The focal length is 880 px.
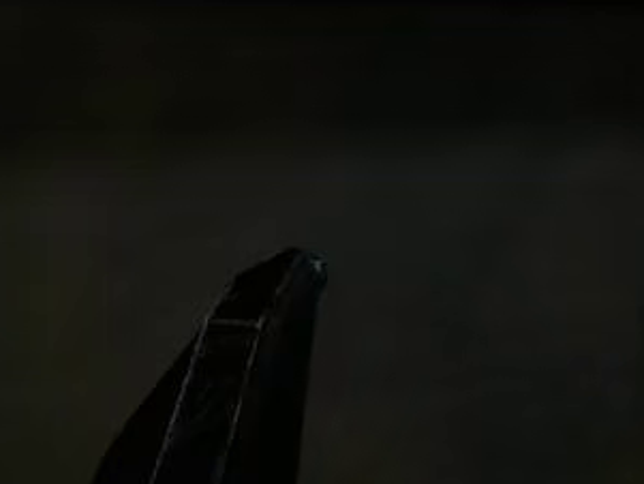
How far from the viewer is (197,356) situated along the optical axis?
0.296 ft

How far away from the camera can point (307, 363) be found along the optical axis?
0.358 feet

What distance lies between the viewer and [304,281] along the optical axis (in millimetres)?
105

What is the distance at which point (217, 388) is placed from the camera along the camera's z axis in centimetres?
8.7
